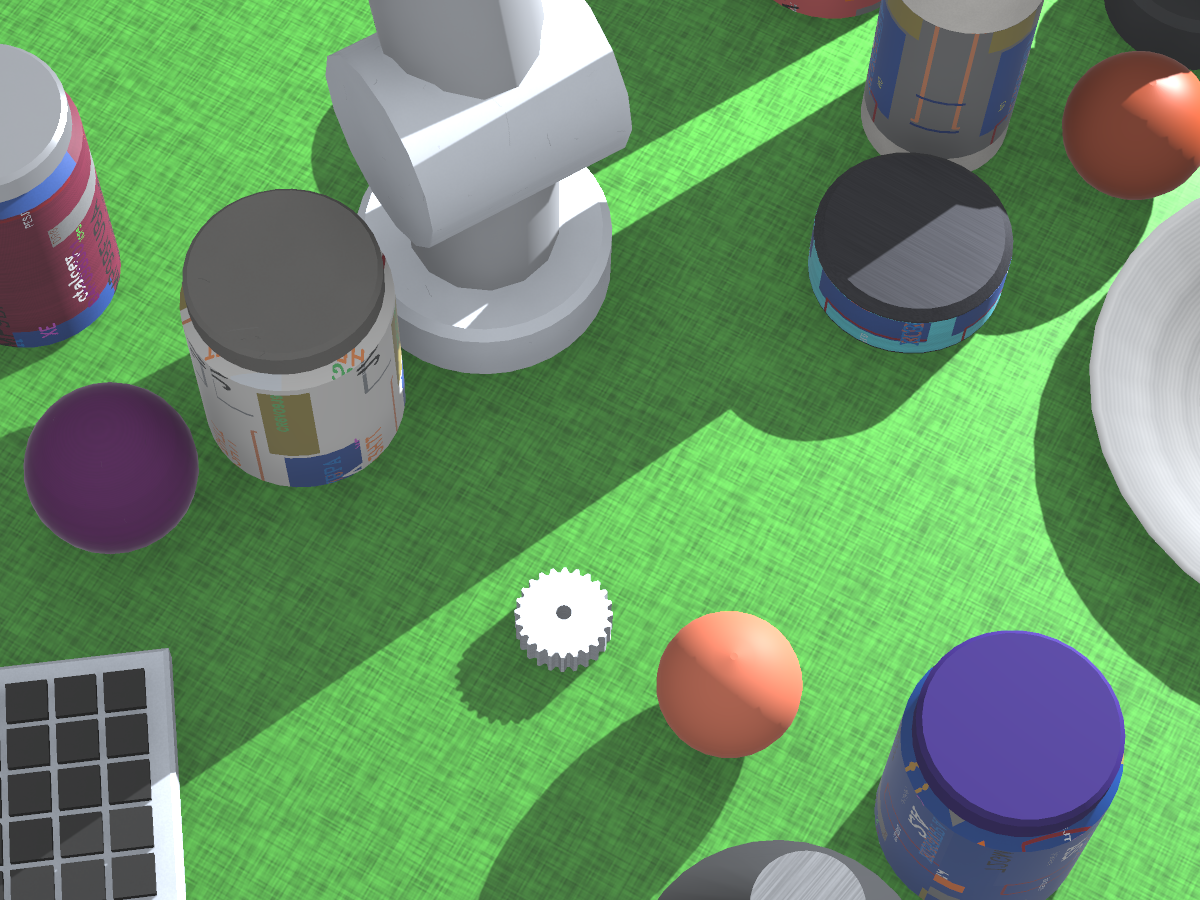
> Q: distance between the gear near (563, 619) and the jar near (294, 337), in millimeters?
My estimate is 164 mm.
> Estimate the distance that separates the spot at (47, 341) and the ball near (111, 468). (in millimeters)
roughly 113 mm
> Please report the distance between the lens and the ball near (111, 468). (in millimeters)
It's 971 mm away.
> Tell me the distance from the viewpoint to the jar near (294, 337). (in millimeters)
Roughly 949 mm from the viewpoint.
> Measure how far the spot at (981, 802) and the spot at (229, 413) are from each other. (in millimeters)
Estimated: 334 mm.
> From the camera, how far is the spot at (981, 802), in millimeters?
871 mm from the camera.
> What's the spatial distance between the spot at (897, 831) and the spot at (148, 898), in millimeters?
Just about 283 mm.
